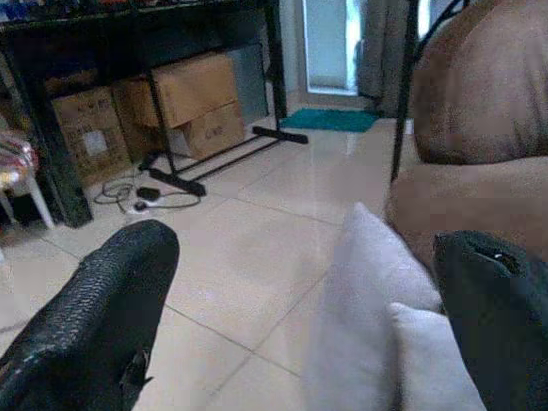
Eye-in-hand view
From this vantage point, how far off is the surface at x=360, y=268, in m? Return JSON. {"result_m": 0.579}
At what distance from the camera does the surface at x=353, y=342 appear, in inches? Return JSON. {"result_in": 21.8}
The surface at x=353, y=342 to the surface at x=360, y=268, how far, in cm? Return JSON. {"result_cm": 10.2}
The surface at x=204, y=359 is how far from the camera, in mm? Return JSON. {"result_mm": 924}
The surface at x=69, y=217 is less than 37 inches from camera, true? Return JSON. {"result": false}
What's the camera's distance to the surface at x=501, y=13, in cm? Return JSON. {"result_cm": 75.6}
